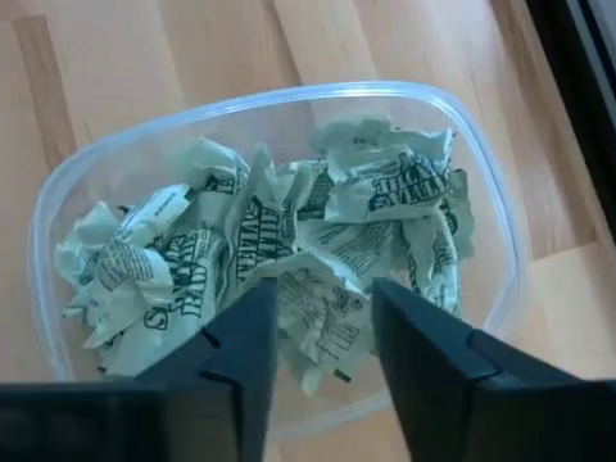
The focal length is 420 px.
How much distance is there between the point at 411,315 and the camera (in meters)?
0.081

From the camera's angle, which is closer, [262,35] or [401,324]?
[401,324]

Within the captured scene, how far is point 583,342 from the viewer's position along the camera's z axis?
19.5cm

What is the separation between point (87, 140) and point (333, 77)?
0.347 ft

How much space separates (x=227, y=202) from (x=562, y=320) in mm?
164

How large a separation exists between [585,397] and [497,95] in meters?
0.198

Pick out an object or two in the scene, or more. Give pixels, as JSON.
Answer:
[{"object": "clear plastic tub", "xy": [490, 193]}]

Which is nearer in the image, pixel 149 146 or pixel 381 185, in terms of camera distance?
pixel 381 185

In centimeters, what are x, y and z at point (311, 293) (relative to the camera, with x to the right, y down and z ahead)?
(0.1, 1.9, 13.0)

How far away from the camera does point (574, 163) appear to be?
21.1 cm

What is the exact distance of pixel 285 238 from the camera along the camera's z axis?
0.126 meters

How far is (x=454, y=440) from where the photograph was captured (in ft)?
0.212

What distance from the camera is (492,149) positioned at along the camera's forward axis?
0.658 feet

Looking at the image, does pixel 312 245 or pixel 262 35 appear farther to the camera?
pixel 262 35

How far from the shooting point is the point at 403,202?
5.27 inches

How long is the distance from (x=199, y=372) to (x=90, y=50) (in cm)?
15.6

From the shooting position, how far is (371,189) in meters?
0.138

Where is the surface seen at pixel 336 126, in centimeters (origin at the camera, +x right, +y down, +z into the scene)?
(0.9, -3.4, 13.8)
